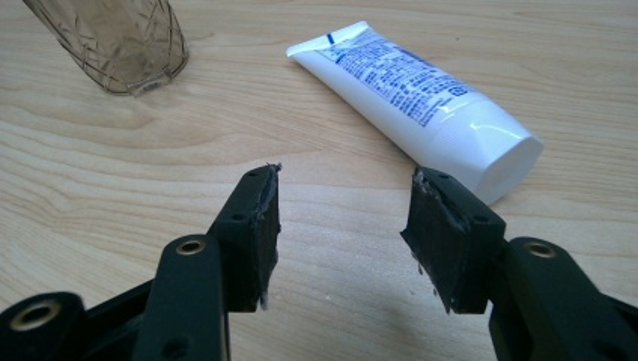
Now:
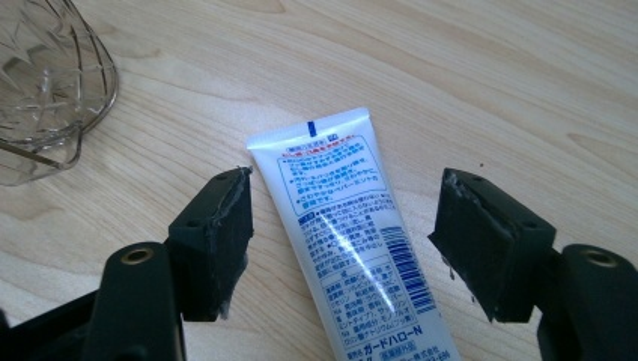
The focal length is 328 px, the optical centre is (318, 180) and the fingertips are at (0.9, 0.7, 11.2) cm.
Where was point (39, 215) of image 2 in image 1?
[146, 124]
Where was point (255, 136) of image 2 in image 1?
[292, 47]
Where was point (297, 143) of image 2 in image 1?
[323, 47]
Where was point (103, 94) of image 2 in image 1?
[180, 50]
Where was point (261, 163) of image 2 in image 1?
[301, 58]
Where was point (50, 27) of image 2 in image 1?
out of view
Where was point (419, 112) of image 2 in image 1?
[403, 24]
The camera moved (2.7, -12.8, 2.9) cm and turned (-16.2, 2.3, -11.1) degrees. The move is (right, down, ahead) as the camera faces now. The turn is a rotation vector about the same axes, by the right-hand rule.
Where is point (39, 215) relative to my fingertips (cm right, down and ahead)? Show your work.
In image 1: (146, 124)
Lens distortion: small
Without the rotation = (146, 124) rotated by (16.2, -2.3, 11.1) degrees = (134, -21)
Shift in y = -21 - 215 = -236 px
Pixels from centre = -21 - 180 = -201 px
Depth = (focal length * move down - pixels from centre * move ahead) / shift = (328 * (-12.8) - (-201) * 2.9) / (-236) = (-4198.4 - (-582.9)) / (-236) = -3615.5 / (-236) = 15.3 cm
Right of the camera = (x - centre x) * depth / focal length = (39 - 318) * 15.3 / 328 = -13.0 cm
Down from the camera = (y - centre y) * depth / focal length = (215 - 180) * 15.3 / 328 = 1.6 cm
From the fingertips = (right, down, depth) - fingertips = (-13.0, 1.6, 15.3) - (0.9, 0.7, 11.2) = (-13.9, 0.9, 4.1) cm
Would the fingertips close on that exact spot? no
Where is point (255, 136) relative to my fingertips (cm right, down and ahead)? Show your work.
In image 1: (292, 47)
Lens distortion: small
Without the rotation = (292, 47) rotated by (16.2, -2.3, 11.1) degrees = (314, -83)
Shift in y = -83 - 136 = -219 px
Pixels from centre = -83 - 180 = -263 px
Depth = (focal length * move down - pixels from centre * move ahead) / shift = (328 * (-12.8) - (-263) * 2.9) / (-219) = (-4198.4 - (-762.7)) / (-219) = -3435.7 / (-219) = 15.7 cm
Right of the camera = (x - centre x) * depth / focal length = (255 - 318) * 15.7 / 328 = -3.0 cm
Down from the camera = (y - centre y) * depth / focal length = (136 - 180) * 15.7 / 328 = -2.1 cm
From the fingertips = (right, down, depth) - fingertips = (-3.0, -2.1, 15.7) - (0.9, 0.7, 11.2) = (-3.9, -2.8, 4.5) cm
Would the fingertips close on that exact spot? no
